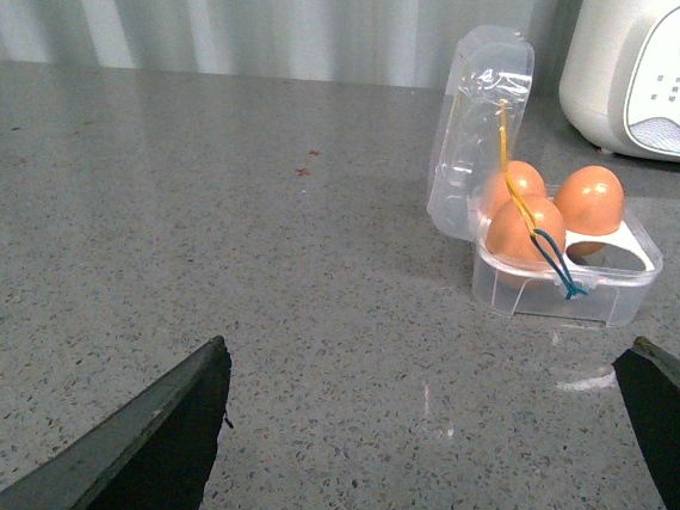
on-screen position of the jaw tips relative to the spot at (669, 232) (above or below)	below
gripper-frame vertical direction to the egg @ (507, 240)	down
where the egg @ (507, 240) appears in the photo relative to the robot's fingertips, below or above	above
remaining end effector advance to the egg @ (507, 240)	6 inches
